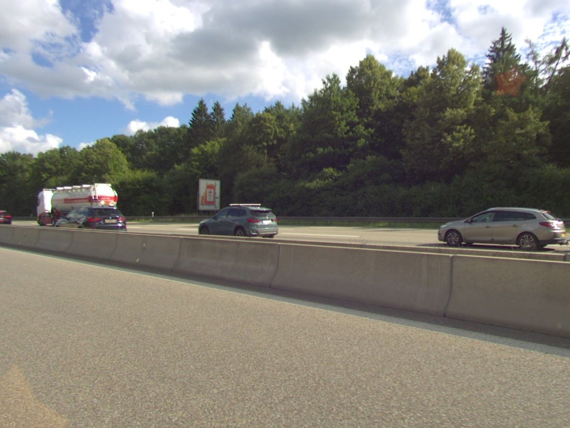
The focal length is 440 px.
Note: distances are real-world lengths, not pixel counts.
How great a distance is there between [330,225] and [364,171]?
7.39 metres

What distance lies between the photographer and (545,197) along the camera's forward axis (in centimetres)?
3016

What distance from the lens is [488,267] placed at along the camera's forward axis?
17.9 ft

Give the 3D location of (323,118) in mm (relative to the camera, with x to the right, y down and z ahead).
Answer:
(4403, -10625, 49322)

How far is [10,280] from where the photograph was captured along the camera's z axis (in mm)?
10080

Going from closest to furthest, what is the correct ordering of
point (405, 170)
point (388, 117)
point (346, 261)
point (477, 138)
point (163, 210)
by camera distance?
point (346, 261) → point (477, 138) → point (405, 170) → point (388, 117) → point (163, 210)

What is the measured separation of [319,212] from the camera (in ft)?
149

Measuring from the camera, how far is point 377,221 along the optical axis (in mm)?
34108

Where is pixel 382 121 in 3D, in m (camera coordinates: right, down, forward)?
(11.89, -10.88, 51.86)

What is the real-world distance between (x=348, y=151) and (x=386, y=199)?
10.1 meters

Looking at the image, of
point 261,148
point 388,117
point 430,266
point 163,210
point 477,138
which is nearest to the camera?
point 430,266

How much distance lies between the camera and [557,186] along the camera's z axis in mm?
28762

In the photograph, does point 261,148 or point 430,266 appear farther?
point 261,148

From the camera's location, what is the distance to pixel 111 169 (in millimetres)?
82647

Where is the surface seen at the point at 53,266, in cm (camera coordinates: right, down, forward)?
(-621, 137, 1236)

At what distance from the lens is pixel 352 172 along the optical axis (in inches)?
1727

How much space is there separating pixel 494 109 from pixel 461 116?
4969 mm

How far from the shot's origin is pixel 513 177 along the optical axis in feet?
107

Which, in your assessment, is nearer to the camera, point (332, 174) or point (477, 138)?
point (477, 138)

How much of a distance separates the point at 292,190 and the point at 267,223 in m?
30.8

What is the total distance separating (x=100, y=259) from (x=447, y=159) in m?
31.3

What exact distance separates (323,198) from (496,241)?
29613 millimetres

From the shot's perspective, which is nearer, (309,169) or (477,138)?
(477,138)
